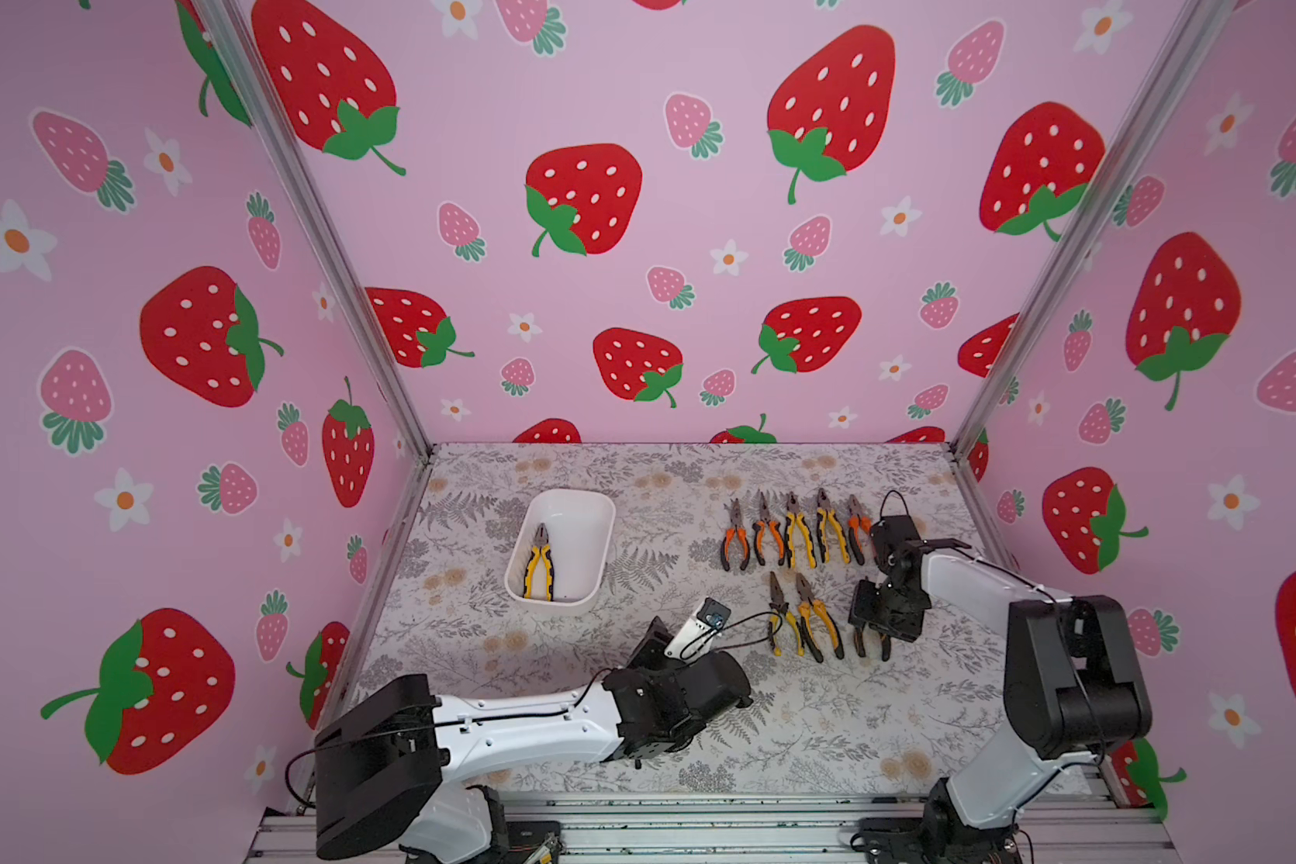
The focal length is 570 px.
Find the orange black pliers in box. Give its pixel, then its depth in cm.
(758, 528), 108.8 cm
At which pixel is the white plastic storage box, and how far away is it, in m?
(579, 523), 1.091 m
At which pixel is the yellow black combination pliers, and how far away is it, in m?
(541, 549), 1.048 m
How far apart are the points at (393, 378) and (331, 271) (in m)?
0.225
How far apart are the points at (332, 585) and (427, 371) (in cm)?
43.7
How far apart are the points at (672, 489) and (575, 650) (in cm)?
38.8
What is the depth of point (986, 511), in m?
1.184
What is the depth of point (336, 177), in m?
0.839
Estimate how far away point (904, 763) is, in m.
0.829
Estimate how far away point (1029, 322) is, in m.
1.013
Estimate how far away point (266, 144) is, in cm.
77.9
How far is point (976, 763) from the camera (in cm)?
61.9
